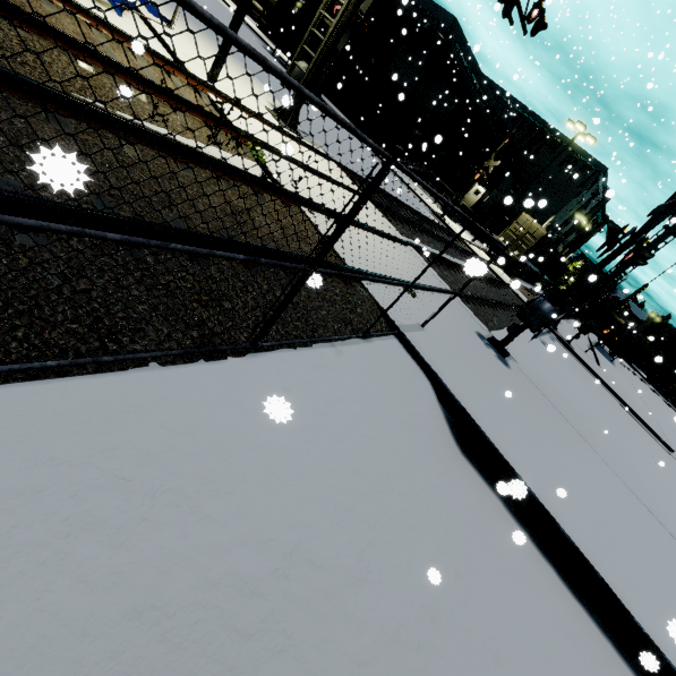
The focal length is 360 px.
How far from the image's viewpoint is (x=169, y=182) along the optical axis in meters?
4.61

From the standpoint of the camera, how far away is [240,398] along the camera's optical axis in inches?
120

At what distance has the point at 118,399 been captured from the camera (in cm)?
239

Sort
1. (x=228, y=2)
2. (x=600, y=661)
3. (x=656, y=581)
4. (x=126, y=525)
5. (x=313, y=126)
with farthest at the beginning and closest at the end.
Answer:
(x=228, y=2), (x=313, y=126), (x=656, y=581), (x=600, y=661), (x=126, y=525)

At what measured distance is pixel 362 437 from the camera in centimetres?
376

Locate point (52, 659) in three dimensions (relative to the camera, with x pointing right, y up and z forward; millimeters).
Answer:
(-1258, -1421, 1587)

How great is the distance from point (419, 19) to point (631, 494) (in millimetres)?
36702

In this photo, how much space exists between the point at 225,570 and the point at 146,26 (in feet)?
43.8

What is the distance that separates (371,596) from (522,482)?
1612 millimetres

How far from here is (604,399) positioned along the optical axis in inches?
704

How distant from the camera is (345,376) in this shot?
14.1ft

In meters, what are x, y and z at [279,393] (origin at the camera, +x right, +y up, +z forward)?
(-0.55, -0.52, 3.37)

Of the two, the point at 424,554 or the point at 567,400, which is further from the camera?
the point at 567,400

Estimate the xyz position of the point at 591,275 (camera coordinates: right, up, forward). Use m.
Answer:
(5.73, 1.40, 8.12)

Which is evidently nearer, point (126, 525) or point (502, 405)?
point (126, 525)

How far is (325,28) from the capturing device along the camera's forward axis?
1476 inches

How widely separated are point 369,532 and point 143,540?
182cm

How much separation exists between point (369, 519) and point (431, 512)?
1.09 m

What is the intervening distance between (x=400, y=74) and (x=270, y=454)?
129 feet

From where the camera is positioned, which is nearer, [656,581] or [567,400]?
[656,581]

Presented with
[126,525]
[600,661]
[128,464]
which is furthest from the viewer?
[600,661]

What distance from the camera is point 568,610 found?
4412 mm

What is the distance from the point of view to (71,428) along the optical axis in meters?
2.09
